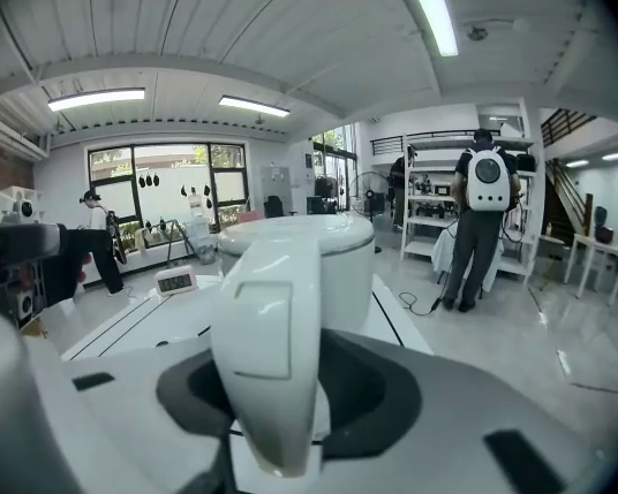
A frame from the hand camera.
The surface at [363, 97] — depth in m?
Answer: 2.54
Report the depth value at the surface at [168, 154]. Report lengths in m.
Answer: 2.74
Checking: how far is the surface at [411, 261] from my camera right now in m?
Answer: 2.63
what is distance of the surface at [215, 172] to the camera
Report lengths in m.
Answer: 3.53
Depth to the surface at [315, 122], please. Report lengths in m.
Answer: 3.51
How far is the surface at [168, 154] from the surface at [363, 97] in m?
Answer: 4.03
Could you estimate how far the surface at [294, 126] is from the camera in m?
Answer: 3.79
